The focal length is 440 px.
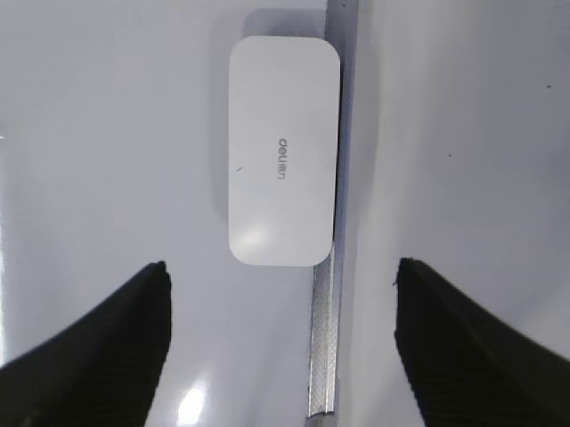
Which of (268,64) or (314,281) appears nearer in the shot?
(268,64)

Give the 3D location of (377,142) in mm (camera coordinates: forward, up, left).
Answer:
(292, 36, -60)

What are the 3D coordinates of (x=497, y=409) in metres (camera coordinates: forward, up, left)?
(0.071, -0.034, -0.034)

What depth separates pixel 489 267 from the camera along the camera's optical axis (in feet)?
1.006

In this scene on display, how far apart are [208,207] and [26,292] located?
0.457ft

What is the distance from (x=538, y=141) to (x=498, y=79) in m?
0.050

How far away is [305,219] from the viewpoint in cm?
26.7

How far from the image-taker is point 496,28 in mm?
280

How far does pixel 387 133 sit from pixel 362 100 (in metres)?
0.028

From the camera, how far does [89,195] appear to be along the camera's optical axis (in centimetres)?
29.3

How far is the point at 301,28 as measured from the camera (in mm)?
276

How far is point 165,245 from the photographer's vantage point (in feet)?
0.978

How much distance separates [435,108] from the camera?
0.947 feet

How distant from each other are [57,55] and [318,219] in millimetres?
195

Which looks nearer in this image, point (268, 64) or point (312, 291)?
point (268, 64)

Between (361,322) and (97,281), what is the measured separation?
0.186 meters

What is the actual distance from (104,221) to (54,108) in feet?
0.259

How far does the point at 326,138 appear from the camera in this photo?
261mm

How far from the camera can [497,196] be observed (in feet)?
0.979

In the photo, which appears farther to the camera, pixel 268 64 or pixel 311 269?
pixel 311 269

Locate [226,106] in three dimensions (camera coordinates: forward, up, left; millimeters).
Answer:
(285, 59, 39)
